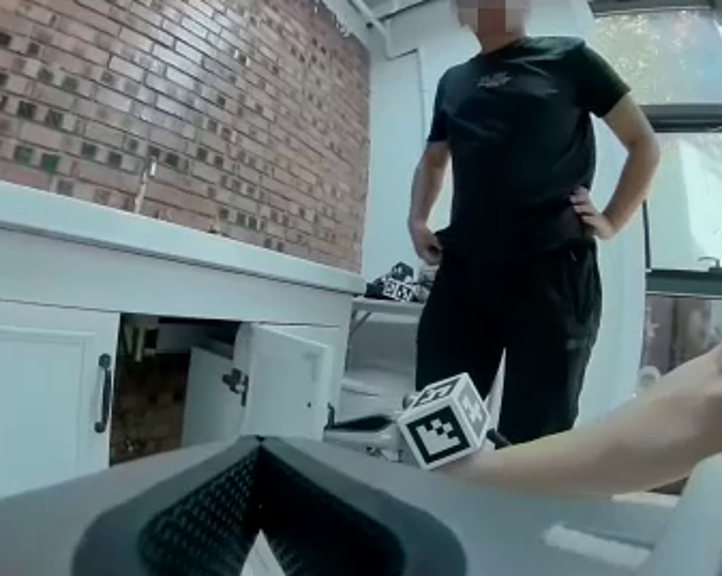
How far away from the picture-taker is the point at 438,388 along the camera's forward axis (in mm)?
395

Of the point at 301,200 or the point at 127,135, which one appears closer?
the point at 127,135

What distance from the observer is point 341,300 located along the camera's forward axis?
90.5cm

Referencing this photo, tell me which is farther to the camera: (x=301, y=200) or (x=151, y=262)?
(x=301, y=200)

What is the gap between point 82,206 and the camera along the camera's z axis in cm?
29.3

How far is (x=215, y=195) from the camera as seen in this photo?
104.2cm

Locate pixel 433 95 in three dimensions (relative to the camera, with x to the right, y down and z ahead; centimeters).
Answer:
(51.1, -119.8, 193.3)

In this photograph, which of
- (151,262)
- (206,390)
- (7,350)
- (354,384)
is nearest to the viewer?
(7,350)

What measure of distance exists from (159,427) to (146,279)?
0.74 meters

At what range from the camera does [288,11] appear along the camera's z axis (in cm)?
135.6

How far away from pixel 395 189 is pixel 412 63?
3.033ft

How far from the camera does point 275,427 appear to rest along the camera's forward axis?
0.55 m

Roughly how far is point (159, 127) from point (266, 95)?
590 millimetres

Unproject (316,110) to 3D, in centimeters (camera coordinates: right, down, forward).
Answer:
(-19.6, -93.9, 157.9)

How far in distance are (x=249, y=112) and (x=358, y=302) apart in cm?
89.4

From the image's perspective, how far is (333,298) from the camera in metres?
0.87

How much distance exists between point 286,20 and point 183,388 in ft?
5.88

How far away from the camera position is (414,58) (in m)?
2.00

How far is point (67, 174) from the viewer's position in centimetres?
59.0

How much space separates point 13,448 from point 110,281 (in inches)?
10.96

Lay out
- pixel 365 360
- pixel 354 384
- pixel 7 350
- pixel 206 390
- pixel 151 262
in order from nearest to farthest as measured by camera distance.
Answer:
pixel 7 350
pixel 151 262
pixel 206 390
pixel 354 384
pixel 365 360

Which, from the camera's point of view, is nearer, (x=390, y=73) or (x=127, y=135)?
(x=127, y=135)

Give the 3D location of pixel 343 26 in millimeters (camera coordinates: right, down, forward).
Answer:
(-10, -1738, 1847)
